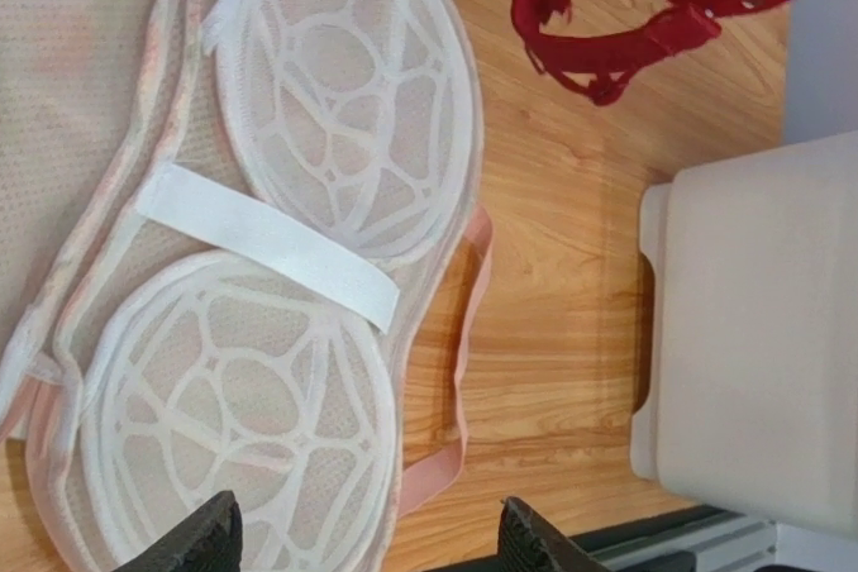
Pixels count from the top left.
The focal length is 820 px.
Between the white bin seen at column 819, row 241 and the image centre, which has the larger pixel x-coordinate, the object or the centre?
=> The object
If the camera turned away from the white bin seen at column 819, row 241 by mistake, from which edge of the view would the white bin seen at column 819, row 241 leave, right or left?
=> Right
